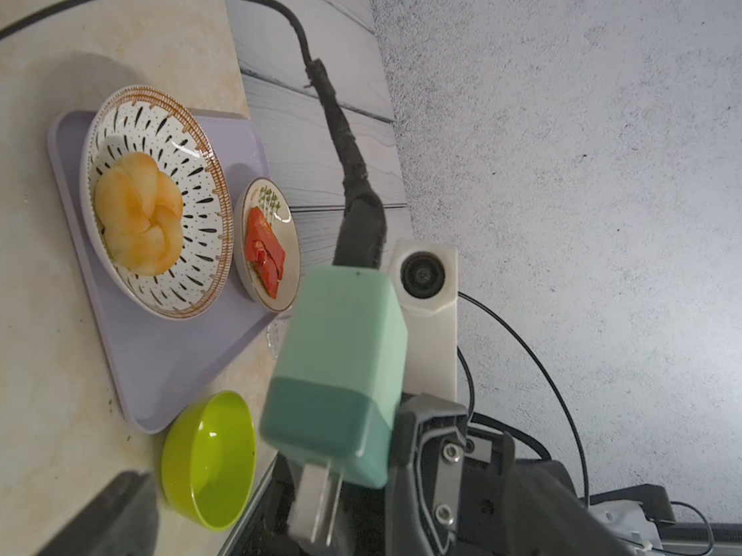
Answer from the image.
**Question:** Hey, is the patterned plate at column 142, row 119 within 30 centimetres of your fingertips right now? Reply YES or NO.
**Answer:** NO.

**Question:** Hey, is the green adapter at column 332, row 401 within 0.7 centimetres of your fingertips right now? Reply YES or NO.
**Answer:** NO.

